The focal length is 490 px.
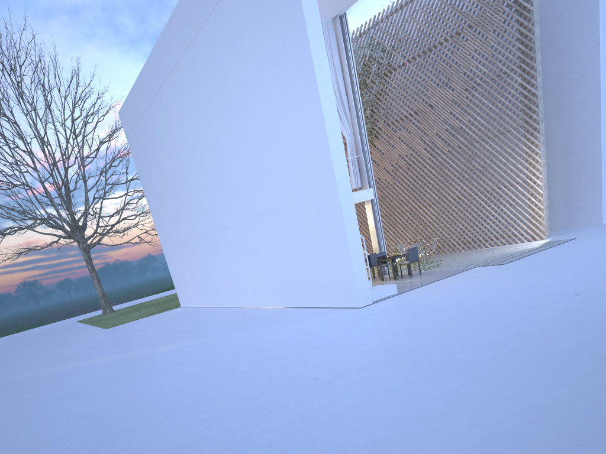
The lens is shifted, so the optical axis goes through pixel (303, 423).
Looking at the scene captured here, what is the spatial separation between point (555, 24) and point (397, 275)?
4.37 metres

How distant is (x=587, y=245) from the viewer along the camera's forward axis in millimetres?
6292

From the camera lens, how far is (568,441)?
1974 millimetres

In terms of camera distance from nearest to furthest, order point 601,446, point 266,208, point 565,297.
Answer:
point 601,446, point 565,297, point 266,208

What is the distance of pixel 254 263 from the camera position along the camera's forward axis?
795 centimetres

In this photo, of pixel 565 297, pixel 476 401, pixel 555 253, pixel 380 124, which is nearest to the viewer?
pixel 476 401

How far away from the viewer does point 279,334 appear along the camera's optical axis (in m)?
5.67

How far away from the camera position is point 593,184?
307 inches

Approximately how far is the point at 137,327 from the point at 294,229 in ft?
16.4

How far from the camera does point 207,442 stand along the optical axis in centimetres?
295

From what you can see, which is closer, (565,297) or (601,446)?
(601,446)

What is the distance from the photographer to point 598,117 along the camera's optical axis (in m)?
7.39

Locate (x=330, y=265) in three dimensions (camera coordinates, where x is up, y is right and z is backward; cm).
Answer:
(199, 35, -618)

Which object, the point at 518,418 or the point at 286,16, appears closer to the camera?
the point at 518,418

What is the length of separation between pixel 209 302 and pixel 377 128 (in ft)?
15.5

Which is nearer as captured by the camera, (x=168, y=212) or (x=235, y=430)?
(x=235, y=430)

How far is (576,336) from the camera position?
314 centimetres

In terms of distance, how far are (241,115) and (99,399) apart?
14.8 ft

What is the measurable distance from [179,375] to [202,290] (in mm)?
6198

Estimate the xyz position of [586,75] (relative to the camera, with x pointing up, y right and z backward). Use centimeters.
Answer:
(522, 425, -732)

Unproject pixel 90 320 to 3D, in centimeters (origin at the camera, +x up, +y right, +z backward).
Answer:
(341, -706, -1617)

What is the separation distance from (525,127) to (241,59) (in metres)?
4.37

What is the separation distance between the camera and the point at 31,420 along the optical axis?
15.2 feet
